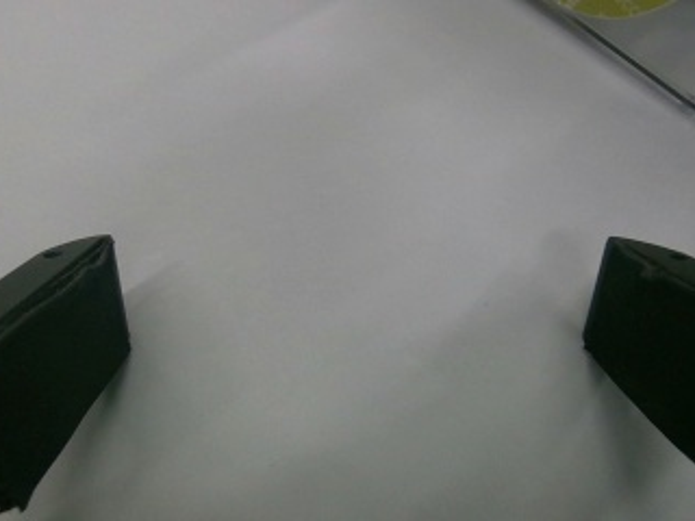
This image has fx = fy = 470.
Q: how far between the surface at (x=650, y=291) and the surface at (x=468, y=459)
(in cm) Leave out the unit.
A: 4.4
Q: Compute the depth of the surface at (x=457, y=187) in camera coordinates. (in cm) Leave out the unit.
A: 11.3
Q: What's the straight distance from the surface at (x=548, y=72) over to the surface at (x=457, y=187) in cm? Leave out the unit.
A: 4.6
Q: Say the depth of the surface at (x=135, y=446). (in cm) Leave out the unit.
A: 8.8
